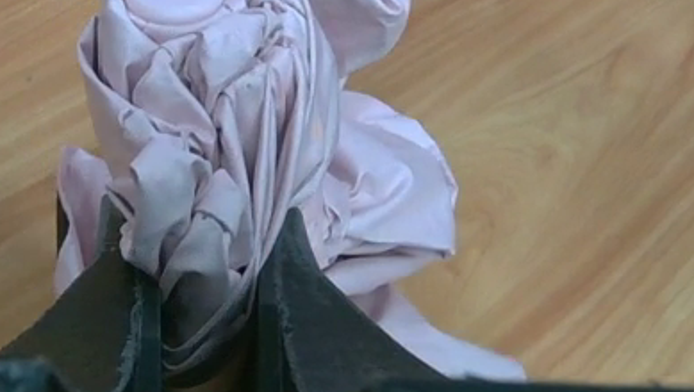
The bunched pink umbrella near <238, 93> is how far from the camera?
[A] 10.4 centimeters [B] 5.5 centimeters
[A] 10.4 centimeters

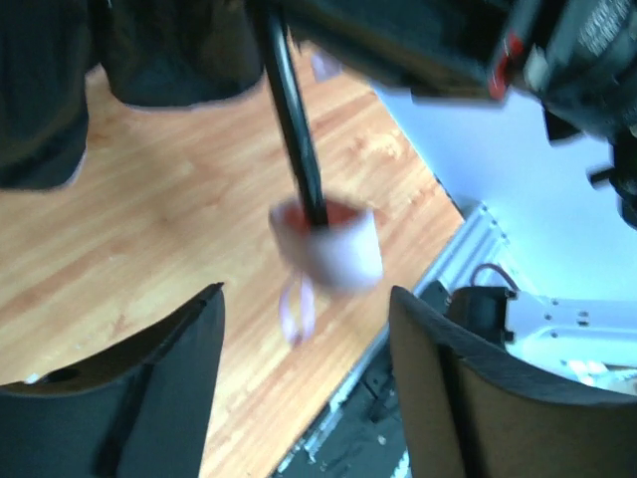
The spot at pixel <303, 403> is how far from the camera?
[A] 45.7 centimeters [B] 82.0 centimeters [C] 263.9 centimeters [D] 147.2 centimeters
[A] 45.7 centimeters

